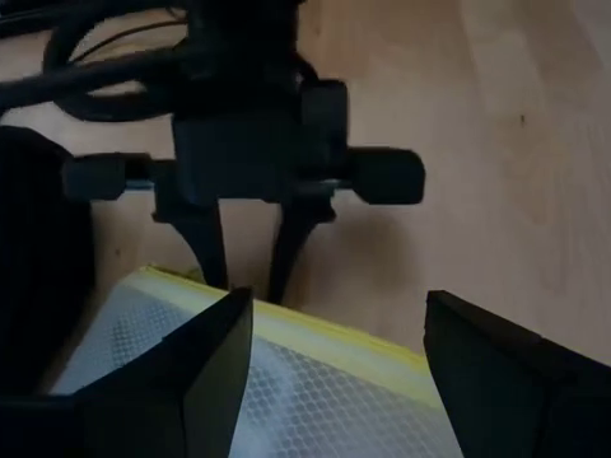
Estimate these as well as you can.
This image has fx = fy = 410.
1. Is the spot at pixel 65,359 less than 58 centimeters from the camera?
yes
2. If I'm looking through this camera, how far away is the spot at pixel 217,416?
7.3 centimeters
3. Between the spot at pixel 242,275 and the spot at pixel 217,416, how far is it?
20.6 centimeters
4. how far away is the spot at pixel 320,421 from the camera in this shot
21.2 centimeters
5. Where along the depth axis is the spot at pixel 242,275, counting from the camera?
27.8 centimeters
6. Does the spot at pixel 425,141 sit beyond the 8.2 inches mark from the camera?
yes
